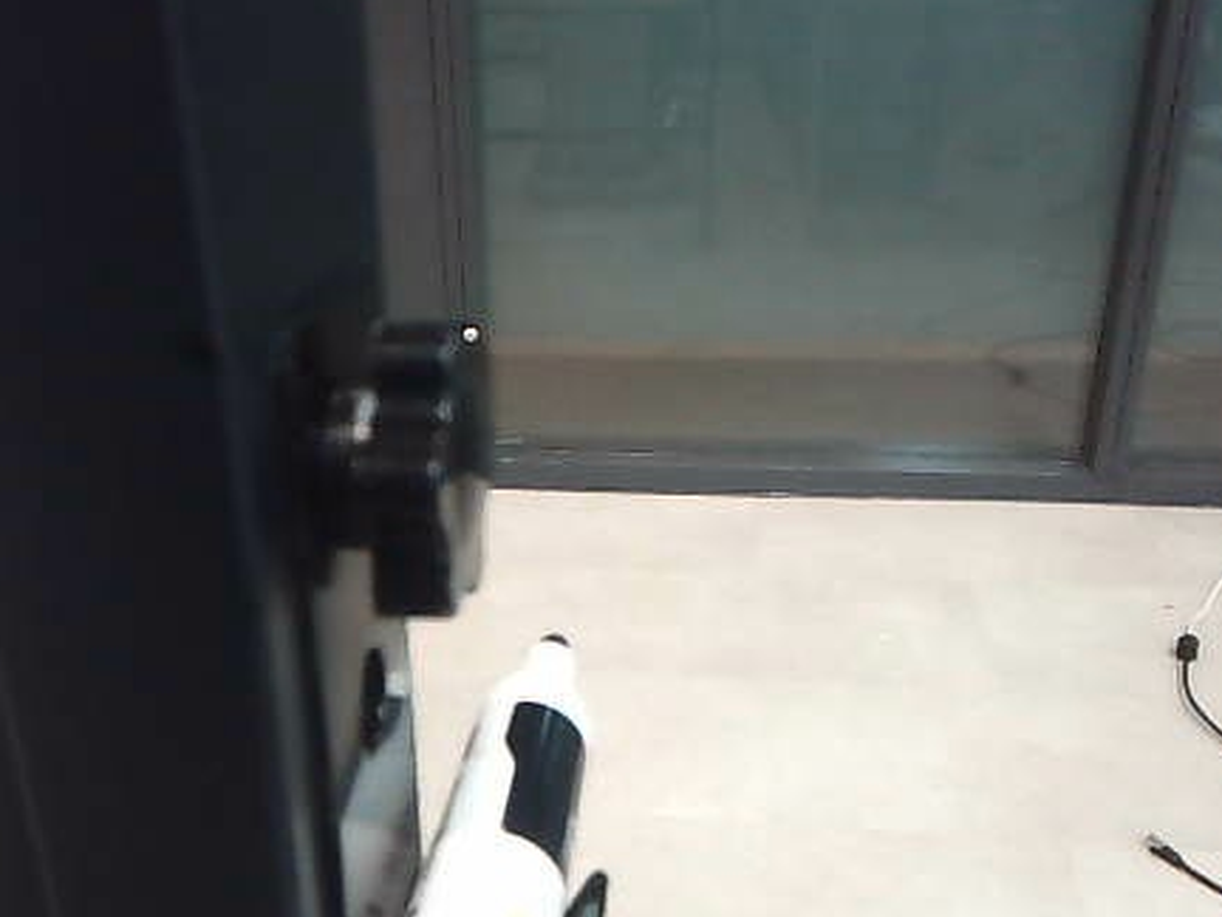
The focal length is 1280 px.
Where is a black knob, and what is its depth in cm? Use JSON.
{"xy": [411, 437], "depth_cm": 8.8}
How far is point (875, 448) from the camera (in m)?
2.165
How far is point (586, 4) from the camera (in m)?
1.902
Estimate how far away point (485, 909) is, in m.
0.117
